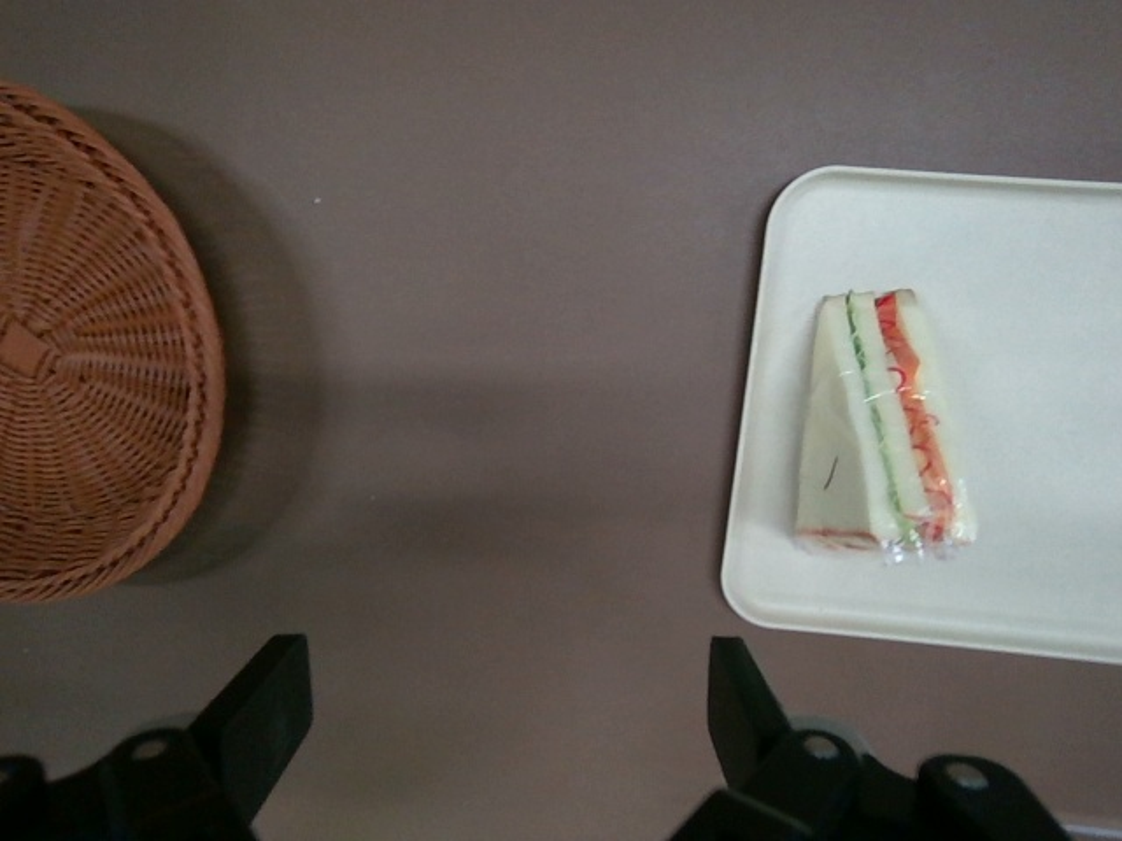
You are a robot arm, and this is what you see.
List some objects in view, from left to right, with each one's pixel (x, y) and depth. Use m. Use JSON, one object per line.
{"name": "brown wicker basket", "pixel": [113, 381], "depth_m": 0.408}
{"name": "wrapped sandwich", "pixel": [880, 468], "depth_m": 0.309}
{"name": "white tray", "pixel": [1019, 281], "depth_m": 0.366}

